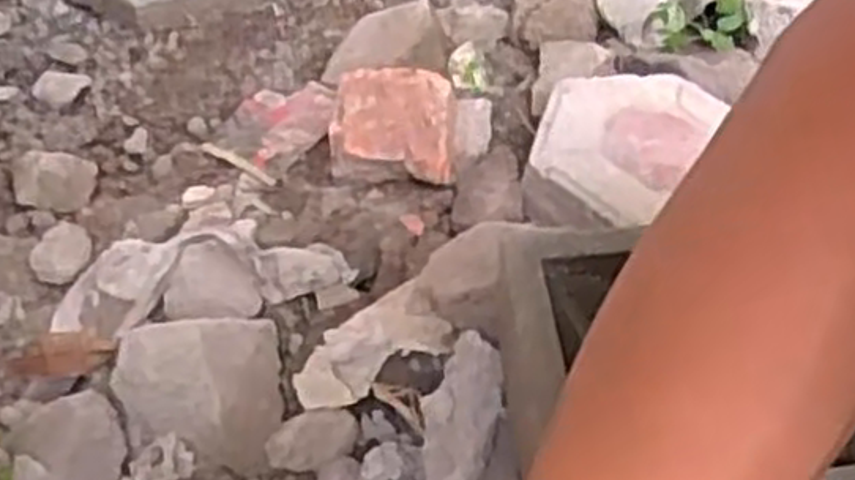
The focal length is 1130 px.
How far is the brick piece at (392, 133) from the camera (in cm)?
88.4
